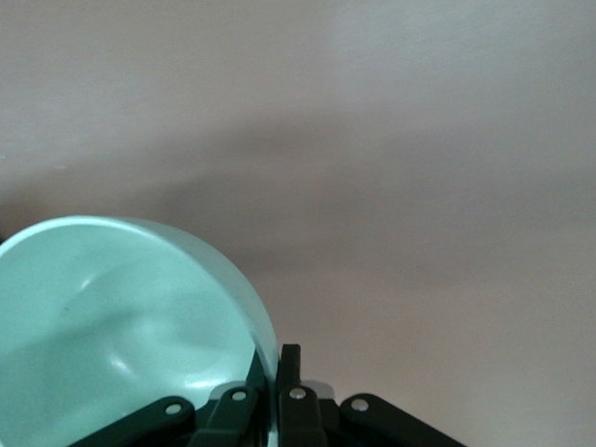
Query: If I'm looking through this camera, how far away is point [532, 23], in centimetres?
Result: 25.5 centimetres
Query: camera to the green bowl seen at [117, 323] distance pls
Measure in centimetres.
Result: 19.4 centimetres
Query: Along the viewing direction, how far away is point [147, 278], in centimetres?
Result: 19.1 centimetres
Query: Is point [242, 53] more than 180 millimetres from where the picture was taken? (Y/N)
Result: Y
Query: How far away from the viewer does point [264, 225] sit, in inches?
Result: 13.1 inches
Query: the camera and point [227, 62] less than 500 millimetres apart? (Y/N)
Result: Y
